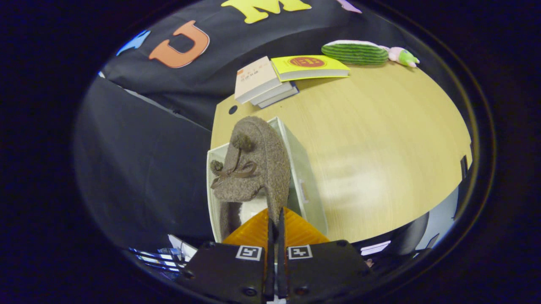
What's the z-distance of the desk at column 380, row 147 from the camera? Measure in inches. Its depth is about 10.9 in.
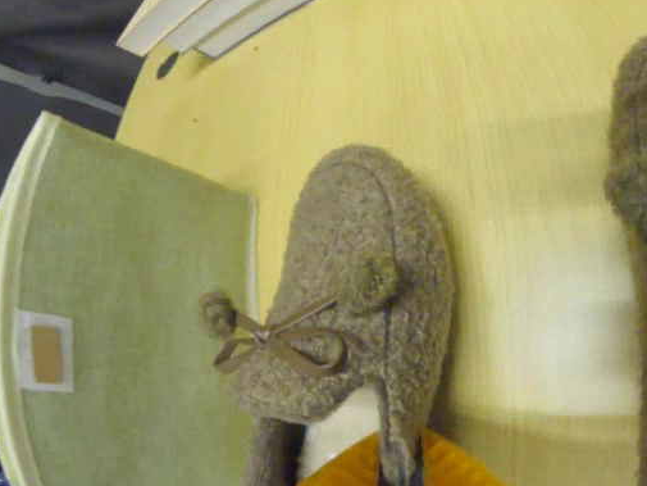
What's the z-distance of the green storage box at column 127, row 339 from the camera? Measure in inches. Its depth is about 8.2 in.
